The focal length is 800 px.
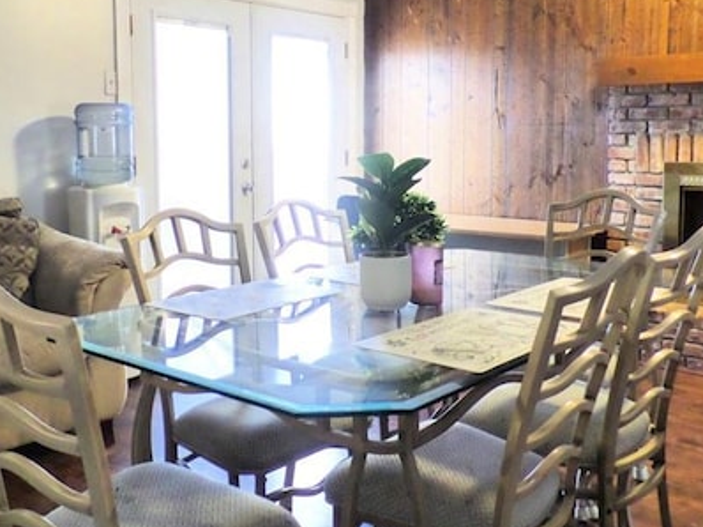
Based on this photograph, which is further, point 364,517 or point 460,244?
point 460,244

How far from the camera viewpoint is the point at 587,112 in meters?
4.39

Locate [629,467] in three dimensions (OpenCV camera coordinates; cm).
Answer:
(67, 49, 199)

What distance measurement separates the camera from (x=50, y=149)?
139 inches

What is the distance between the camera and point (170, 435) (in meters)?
2.13

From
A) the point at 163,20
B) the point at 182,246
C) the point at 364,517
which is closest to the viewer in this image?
the point at 364,517

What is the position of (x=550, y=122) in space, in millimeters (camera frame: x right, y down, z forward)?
(1129, -801, 4521)

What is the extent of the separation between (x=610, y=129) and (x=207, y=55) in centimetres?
219

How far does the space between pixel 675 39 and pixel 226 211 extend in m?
2.51

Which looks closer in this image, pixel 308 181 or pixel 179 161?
pixel 179 161

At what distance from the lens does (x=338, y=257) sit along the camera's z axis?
510cm

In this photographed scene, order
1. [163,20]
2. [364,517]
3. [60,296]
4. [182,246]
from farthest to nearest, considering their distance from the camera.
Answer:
[163,20]
[60,296]
[182,246]
[364,517]

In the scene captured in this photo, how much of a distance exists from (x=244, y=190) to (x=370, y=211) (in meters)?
2.55

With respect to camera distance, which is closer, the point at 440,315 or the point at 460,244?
the point at 440,315

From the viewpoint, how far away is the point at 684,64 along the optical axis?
3847 mm

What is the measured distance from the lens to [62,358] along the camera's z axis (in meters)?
1.11

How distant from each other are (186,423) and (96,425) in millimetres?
953

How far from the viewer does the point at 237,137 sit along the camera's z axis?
4352 mm

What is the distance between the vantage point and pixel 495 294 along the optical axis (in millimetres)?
2223

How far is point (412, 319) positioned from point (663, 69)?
8.63 feet

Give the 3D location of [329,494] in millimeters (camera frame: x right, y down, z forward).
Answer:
(-49, 494, 1763)

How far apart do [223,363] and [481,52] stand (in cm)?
360

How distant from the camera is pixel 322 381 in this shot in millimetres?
1483
